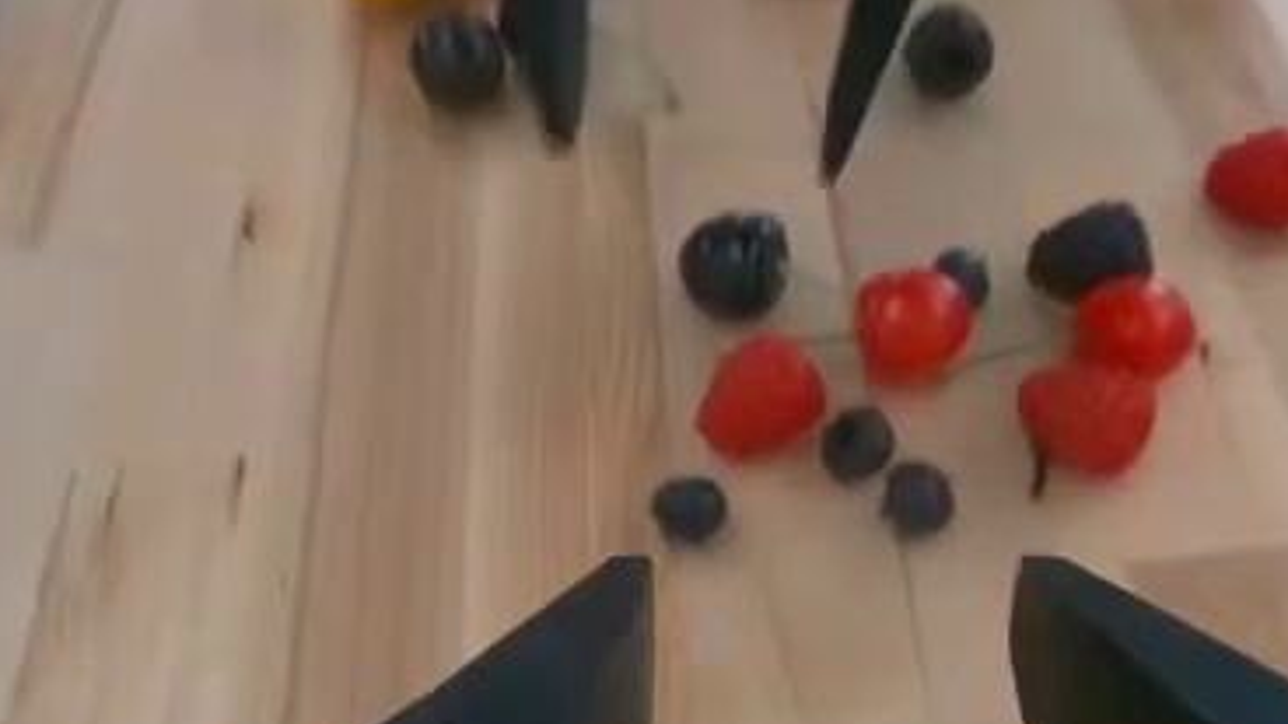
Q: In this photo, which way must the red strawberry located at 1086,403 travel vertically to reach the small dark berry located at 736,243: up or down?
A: up
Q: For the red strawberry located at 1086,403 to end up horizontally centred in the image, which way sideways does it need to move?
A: left
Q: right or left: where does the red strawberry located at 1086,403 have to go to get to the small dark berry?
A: left
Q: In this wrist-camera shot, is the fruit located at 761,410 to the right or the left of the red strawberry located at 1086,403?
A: left
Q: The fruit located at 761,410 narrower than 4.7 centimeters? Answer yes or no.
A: yes
